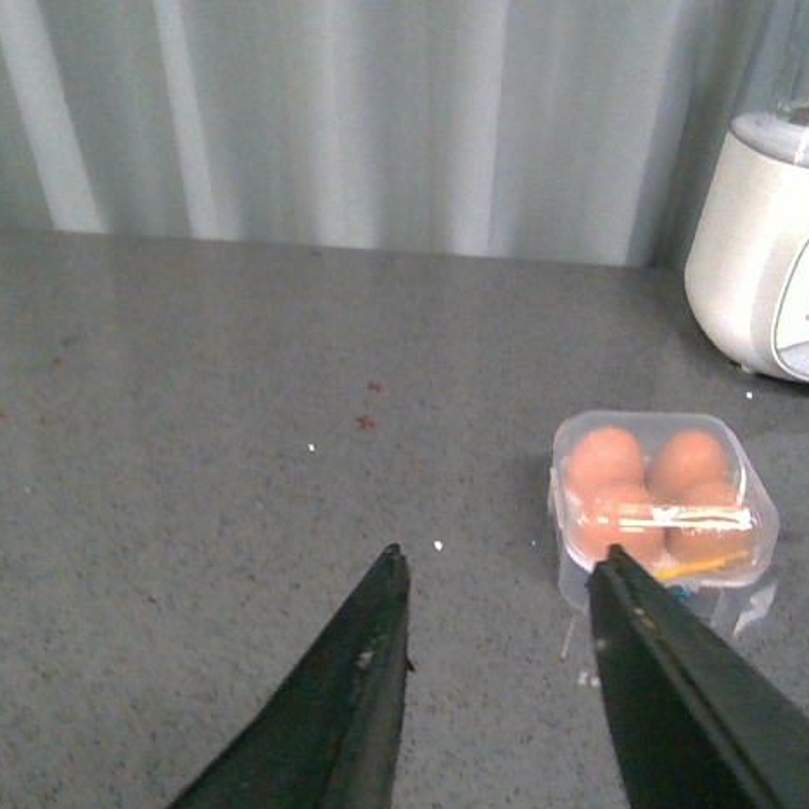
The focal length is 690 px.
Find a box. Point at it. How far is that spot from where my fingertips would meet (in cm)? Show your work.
Where the fingertips would meet: pixel (491, 570), depth ≈ 10.2 cm
Box: pixel (661, 484), depth ≈ 36.0 cm
Ahead = object depth − fingertip depth = 36.0 − 10.2 = 25.8 cm
Right of the fingertips ≈ 11.1 cm
Down from the fingertips ≈ 1.0 cm
Total distance = √(ahead² + right² + down²) = √(25.8² + 11.1² + 1.0²) = 28.1 cm
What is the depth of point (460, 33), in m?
0.636
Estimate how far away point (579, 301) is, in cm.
67.2
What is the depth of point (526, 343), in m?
0.591
